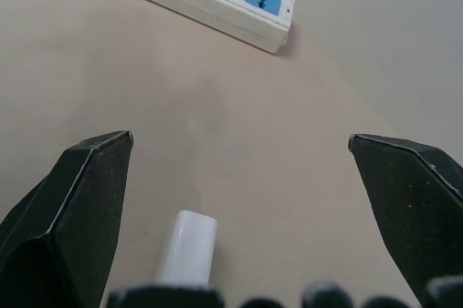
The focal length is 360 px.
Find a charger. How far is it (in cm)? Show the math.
Pixel: (186, 246)
Endpoints: (165, 246), (213, 253)
Span in pixels = sqrt((213 - 165)**2 + (253 - 246)**2) = 49 px
True span ~ 2.2 cm
Depth = focal length * true span / span in pixels = 360 * 2.2 / 49 = 16.2 cm
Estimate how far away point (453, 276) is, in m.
0.064
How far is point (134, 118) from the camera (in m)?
0.224
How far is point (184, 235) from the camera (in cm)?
16.3
